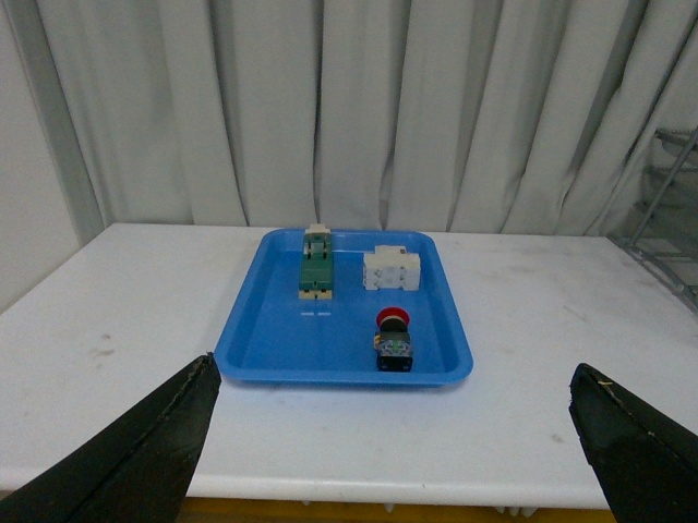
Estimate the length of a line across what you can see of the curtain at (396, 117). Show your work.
Actual size ≈ 86.5 cm
Edge pixels: (71, 117), (661, 117)
Size in the image = 661 − 71 = 590 px
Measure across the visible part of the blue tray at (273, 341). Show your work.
Actual size ≈ 25.7 cm
Edge pixels: (235, 304), (456, 310)
Size in the image = √((456 − 235)² + (310 − 304)²) = 221 px
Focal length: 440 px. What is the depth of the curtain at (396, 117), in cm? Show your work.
Depth = focal length × actual size ÷ size in the image = 440 × 86.5 ÷ 590 = 64.5 cm
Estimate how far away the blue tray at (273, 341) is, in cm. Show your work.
Depth = focal length × actual size ÷ size in the image = 440 × 25.7 ÷ 221 = 51.2 cm
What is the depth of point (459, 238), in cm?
74.8
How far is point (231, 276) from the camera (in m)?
0.626
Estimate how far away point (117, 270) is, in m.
0.635
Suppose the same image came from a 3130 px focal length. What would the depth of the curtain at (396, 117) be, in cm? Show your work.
Depth = focal length × actual size ÷ size in the image = 3130 × 86.5 ÷ 590 = 458.9 cm
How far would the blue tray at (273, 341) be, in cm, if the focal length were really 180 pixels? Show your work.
Depth = focal length × actual size ÷ size in the image = 180 × 25.7 ÷ 221 = 20.9 cm
